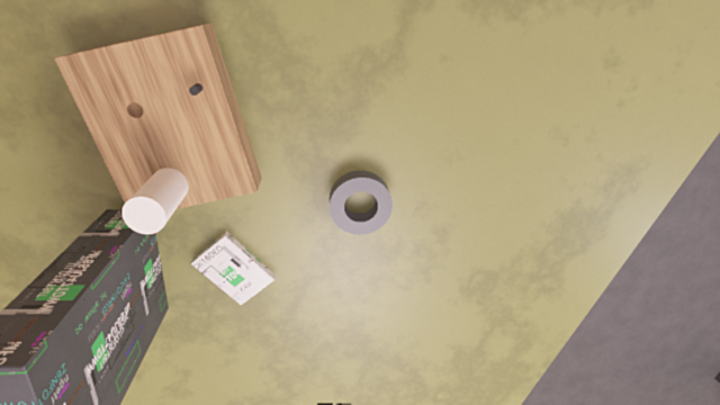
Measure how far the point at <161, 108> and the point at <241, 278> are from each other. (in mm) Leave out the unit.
181
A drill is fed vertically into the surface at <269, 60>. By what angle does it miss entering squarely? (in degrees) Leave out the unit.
0
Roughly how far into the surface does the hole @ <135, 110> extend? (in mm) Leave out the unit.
8
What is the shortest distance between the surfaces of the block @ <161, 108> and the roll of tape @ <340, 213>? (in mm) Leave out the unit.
65
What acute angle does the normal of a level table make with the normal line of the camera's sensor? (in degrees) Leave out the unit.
25
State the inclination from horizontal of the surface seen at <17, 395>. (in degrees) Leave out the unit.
0
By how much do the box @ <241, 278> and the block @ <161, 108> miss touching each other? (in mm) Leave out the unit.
45
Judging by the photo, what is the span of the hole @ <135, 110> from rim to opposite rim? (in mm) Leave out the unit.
12
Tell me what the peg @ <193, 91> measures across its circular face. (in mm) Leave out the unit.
7
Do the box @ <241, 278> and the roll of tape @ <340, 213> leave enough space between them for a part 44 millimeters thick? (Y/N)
Y
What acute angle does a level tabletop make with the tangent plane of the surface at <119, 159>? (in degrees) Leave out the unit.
0
